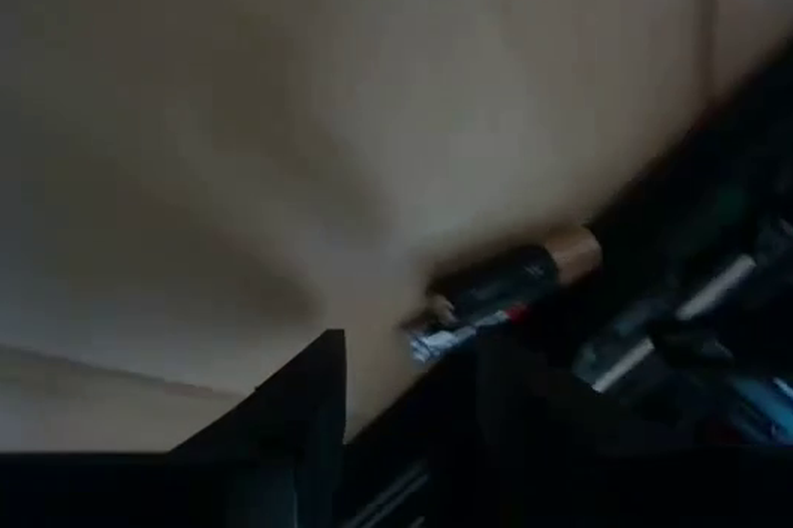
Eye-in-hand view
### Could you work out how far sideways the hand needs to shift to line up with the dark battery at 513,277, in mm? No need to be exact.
right: 28

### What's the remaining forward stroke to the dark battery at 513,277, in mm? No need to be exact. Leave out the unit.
20

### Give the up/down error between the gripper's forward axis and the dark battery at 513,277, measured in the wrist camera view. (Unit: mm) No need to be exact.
up: 8

